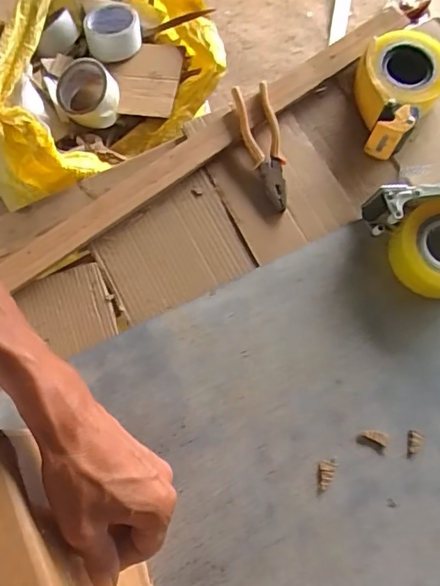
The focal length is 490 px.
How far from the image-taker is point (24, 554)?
0.862 ft

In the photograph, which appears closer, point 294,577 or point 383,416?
point 294,577

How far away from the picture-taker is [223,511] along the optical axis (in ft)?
1.91

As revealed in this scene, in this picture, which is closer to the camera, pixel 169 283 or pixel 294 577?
pixel 294 577

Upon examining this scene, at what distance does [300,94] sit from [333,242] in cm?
22.6

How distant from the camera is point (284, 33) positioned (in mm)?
1626

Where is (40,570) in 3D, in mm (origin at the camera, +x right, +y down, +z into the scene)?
(-105, 163, 264)

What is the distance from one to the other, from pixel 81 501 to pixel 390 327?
50.3cm

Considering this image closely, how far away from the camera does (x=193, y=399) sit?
0.62 meters

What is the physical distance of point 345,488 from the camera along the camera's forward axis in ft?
1.98

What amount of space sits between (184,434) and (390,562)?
0.29 meters

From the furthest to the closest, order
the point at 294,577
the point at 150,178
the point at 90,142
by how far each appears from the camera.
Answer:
the point at 90,142 → the point at 150,178 → the point at 294,577

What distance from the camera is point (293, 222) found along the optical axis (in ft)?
2.29

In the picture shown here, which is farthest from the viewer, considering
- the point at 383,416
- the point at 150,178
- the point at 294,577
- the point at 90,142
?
the point at 90,142

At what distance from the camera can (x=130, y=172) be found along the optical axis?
27.77 inches

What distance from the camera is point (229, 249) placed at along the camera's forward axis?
0.69 m

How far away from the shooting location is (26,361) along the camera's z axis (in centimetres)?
28.2

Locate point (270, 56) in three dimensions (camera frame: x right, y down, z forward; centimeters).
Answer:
(15.4, -74.5, 164.6)

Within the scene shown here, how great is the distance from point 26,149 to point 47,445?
23.10 inches

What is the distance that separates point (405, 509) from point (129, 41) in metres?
0.78

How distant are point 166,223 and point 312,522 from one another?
0.44 metres

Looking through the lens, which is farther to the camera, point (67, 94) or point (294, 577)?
point (67, 94)

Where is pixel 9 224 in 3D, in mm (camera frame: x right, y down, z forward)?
(-304, -97, 690)
